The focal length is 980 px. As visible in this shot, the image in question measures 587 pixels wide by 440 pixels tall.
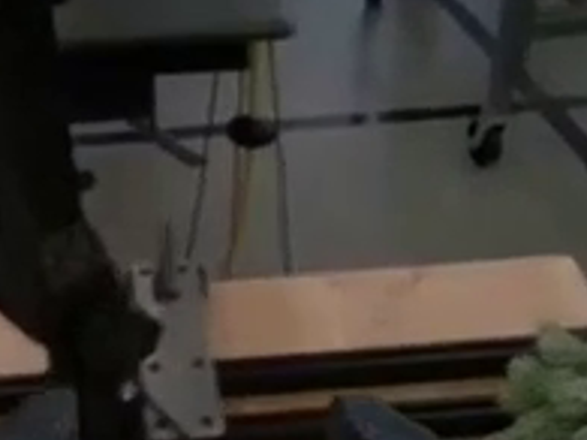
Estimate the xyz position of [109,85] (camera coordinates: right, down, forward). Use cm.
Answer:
(-17.5, -12.7, 90.5)

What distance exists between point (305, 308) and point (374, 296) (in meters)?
0.057

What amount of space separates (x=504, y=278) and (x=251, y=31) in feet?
1.031

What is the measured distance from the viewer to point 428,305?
2.489 feet

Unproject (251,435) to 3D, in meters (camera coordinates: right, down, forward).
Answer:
(-0.029, 0.141, 0.633)

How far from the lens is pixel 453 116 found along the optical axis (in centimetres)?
285.6

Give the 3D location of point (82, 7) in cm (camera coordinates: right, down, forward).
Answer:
(-20.5, -20.7, 92.5)

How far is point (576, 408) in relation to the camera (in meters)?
0.511

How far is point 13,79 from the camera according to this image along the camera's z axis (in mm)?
476

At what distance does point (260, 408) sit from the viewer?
2.164 feet

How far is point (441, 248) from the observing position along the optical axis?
2.285 meters

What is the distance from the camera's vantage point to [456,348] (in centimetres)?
70.9

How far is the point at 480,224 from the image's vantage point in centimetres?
238.4

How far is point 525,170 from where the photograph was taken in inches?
103.28
